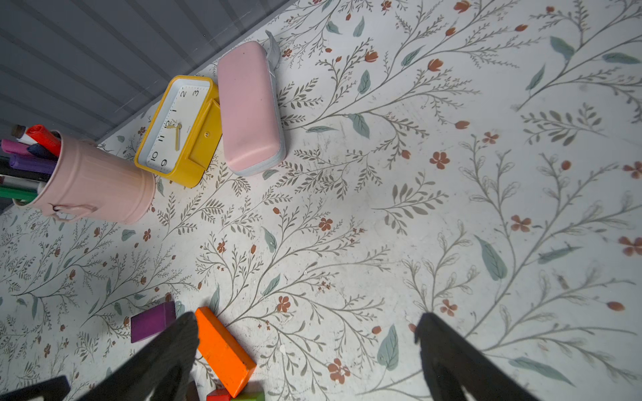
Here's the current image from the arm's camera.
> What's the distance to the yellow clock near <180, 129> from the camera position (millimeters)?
roughly 328 mm
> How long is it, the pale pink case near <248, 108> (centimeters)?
roughly 17.0 cm
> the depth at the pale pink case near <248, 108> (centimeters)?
roughly 27.2 cm
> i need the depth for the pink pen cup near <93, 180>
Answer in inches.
roughly 11.2 in
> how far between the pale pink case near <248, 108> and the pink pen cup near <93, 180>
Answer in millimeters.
roughly 216 mm
